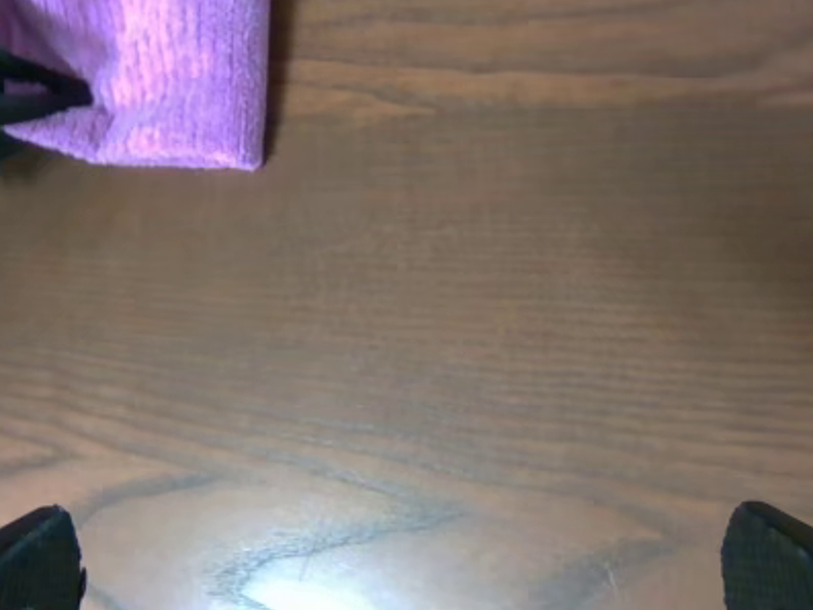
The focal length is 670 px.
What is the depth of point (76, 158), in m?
0.34
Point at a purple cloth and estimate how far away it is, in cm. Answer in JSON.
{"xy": [144, 17], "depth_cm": 32.1}
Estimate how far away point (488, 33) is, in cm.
31.5
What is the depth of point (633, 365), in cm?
26.7
